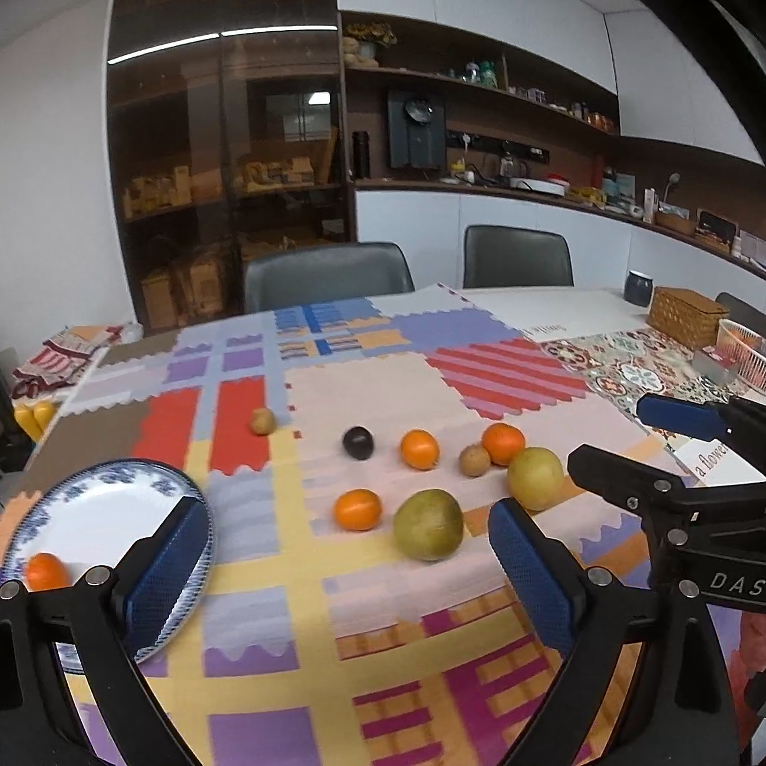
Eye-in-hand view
| the orange at <357, 509> grip opening | 1.3 inches |
| direct distance the blue-and-white plate at <88, 519>–the small brown fruit at <475, 458> | 13.6 inches |
| lens-to-blue-and-white plate distance | 9.9 inches |
| farthest of the orange at <357, 509> and the small brown fruit at <475, 458> | the small brown fruit |
